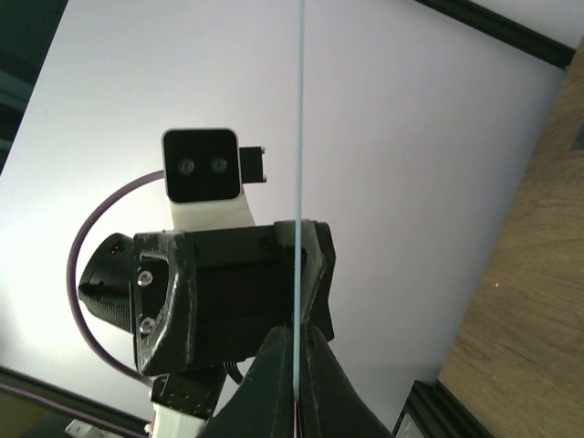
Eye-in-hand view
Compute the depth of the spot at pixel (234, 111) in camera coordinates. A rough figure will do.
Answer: approx. 69 centimeters
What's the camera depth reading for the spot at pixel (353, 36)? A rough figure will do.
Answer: approx. 71 centimeters
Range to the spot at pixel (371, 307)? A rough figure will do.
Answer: approx. 73 centimeters
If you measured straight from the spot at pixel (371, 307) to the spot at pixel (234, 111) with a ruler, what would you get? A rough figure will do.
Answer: approx. 48 centimeters
